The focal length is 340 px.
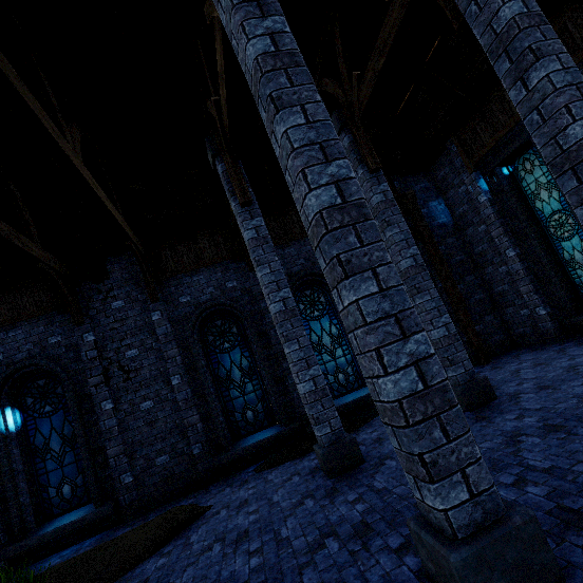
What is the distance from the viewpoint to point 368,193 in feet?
25.8

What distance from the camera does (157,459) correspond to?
29.3 feet

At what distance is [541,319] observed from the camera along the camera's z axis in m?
9.88

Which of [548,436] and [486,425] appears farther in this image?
[486,425]

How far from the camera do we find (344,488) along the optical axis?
5.25 metres

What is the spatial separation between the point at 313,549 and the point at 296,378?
290cm

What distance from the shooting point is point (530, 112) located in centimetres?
392

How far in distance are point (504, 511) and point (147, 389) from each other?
9.01m

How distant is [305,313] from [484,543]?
29.1 ft

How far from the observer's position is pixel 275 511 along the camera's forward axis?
5.43 m

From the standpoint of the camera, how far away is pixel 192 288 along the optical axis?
33.9 feet

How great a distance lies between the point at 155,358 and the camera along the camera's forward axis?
964 centimetres

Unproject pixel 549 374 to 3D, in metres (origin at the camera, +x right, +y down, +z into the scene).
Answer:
(5.46, 1.76, 6.91)

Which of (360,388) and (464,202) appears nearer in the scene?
(360,388)

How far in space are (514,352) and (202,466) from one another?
10056 millimetres

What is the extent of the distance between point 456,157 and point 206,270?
29.3 feet

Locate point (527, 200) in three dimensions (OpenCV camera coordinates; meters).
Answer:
(6.89, -2.66, 9.75)

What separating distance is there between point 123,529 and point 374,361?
868cm

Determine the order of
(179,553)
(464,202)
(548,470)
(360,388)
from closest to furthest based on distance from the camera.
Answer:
1. (548,470)
2. (179,553)
3. (360,388)
4. (464,202)

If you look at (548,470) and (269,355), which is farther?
(269,355)

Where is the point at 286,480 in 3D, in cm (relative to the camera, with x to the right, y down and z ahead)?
(-10, 387, 681)

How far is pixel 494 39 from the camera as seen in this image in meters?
4.09

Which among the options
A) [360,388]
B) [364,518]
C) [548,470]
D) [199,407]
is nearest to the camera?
[548,470]
